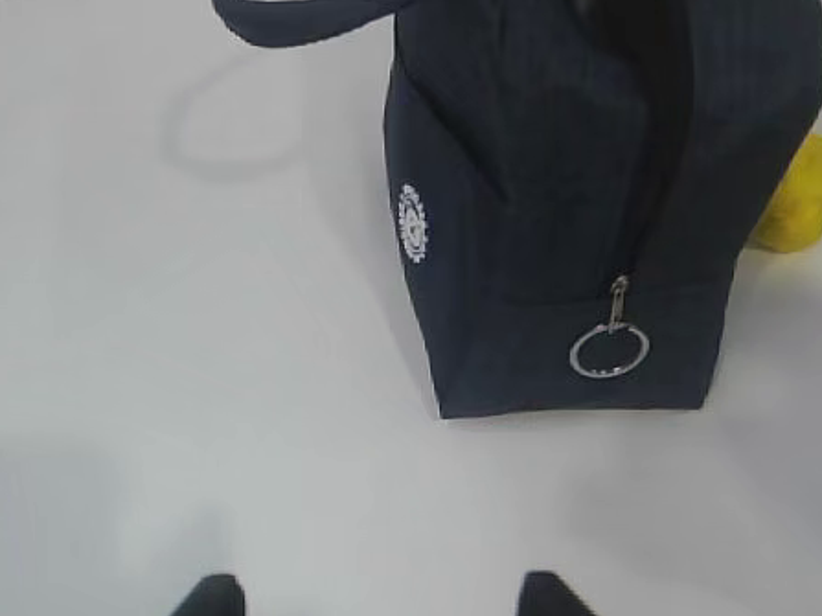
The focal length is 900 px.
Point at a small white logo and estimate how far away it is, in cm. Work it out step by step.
Pixel: (411, 212)
Opposite edges: (413, 186), (413, 262)
Span in the image = 262 - 186 = 76 px
Actual span ≈ 3.4 cm
Distance from the camera = focal length * actual span / span in the image = 900 * 3.4 / 76 = 40.3 cm
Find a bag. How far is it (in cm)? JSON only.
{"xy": [591, 142], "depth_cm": 29.6}
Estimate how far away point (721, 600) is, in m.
0.354
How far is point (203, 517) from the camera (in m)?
0.391
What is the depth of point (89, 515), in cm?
39.5
